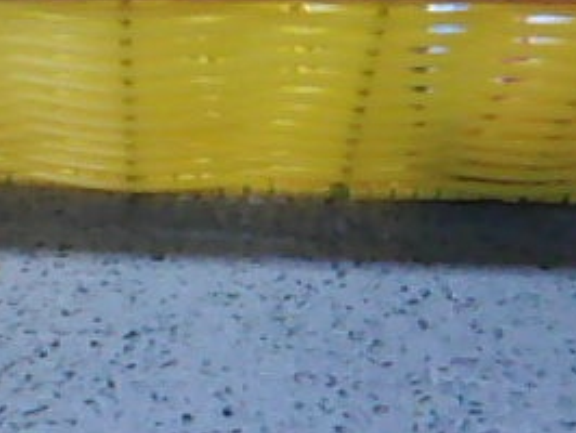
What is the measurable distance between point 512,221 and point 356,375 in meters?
0.069

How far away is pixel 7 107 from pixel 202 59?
0.142 ft

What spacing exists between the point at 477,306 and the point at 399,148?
37mm

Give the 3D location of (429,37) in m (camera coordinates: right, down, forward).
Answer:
(0.025, -0.032, 0.193)

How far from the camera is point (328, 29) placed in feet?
0.627

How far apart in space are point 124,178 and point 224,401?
0.212ft

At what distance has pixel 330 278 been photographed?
22.9cm

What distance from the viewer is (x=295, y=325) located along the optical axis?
0.215 meters

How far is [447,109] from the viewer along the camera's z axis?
213 mm

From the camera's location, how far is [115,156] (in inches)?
9.00

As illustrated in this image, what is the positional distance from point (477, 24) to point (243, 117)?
0.051m

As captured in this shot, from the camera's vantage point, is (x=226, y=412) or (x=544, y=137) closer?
(x=226, y=412)

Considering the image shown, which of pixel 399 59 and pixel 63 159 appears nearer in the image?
pixel 399 59

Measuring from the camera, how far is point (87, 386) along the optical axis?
0.196 metres

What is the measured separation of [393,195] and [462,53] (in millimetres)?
55

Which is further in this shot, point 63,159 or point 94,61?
point 63,159

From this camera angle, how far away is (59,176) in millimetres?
237

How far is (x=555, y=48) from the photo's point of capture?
0.641ft

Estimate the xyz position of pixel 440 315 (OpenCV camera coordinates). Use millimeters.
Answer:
(32, 21, 222)

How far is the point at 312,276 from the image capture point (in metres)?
0.230

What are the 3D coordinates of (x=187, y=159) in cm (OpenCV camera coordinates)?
(-2.2, -1.2, 22.9)
